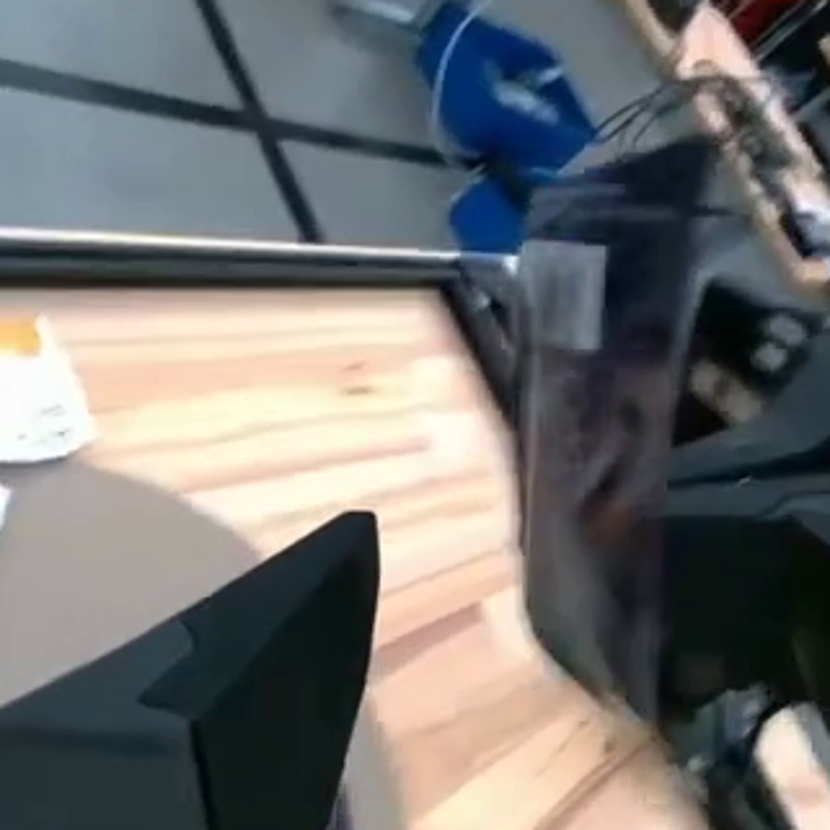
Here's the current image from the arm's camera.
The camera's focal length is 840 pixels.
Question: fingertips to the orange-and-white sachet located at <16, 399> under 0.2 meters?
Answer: no

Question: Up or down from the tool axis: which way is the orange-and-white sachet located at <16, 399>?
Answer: down

